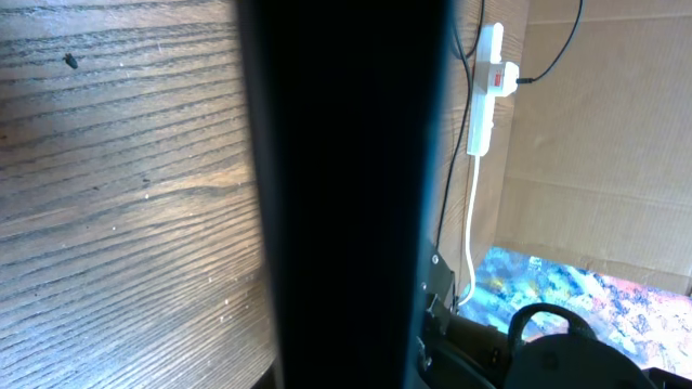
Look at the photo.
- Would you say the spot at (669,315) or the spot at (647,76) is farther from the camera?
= spot at (669,315)
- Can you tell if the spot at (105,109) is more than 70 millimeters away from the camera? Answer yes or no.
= yes
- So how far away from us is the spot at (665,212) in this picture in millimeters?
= 791
